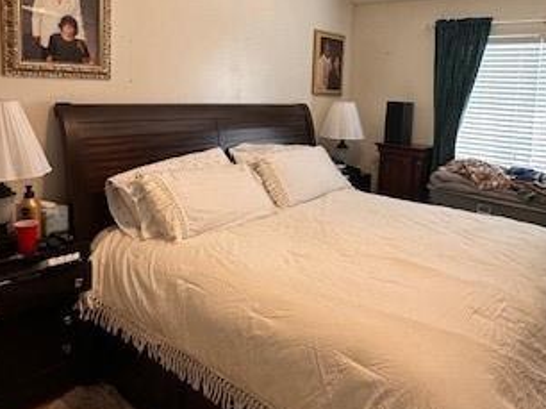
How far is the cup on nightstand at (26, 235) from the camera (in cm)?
208.8
